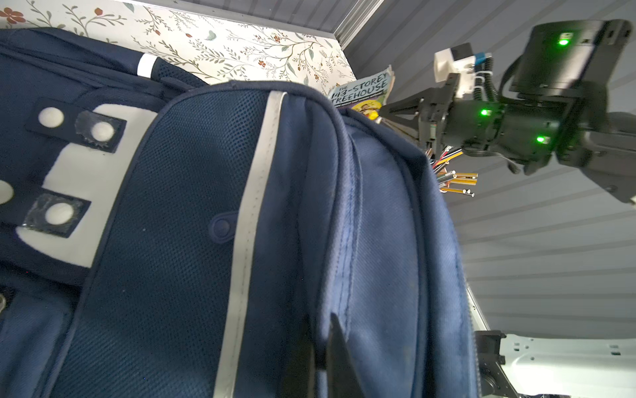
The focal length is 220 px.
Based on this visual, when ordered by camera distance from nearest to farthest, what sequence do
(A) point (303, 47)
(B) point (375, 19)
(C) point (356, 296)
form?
(C) point (356, 296) → (A) point (303, 47) → (B) point (375, 19)

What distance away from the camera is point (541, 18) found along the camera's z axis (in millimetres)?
424

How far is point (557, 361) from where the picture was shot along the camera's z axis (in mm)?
305

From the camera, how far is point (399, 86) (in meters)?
0.628

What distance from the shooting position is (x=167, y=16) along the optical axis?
1.127ft

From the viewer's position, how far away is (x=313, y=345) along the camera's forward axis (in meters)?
0.075

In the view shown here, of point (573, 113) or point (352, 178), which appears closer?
point (352, 178)

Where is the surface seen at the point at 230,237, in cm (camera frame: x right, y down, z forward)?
(-4.2, 1.7, 10.7)

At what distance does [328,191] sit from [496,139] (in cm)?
27.6

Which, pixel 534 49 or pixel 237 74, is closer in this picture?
pixel 534 49

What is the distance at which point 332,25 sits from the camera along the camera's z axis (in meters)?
0.637

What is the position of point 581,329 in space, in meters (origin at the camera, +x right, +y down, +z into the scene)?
(0.640, 0.296, 0.541)

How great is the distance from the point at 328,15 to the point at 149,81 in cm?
54.0

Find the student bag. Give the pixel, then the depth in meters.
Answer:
(192, 241), 0.113 meters

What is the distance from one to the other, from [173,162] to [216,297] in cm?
7.7

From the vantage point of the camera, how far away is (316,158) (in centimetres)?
10.0

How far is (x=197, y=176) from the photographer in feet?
0.401

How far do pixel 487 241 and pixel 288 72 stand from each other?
2.135 feet
